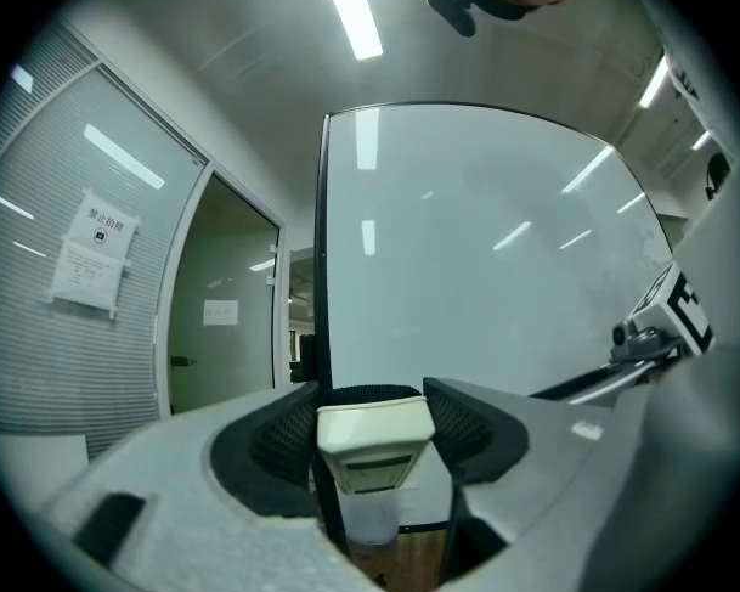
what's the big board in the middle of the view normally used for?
It looks like a whiteboard, which is normally used for writing and drawing with dry-erase markers.

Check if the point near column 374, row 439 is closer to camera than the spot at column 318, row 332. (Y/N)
Y

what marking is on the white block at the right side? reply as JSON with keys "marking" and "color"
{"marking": "blocky square pattern like a fiducial tag", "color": "black on white"}

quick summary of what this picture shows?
A fisheye view of a gripper holding a small off-white object in an office-like room, with a large blank board, a glass door and ceiling lights behind it.

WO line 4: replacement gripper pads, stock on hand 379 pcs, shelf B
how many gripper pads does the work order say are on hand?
The work order lists 379 pcs on hand.

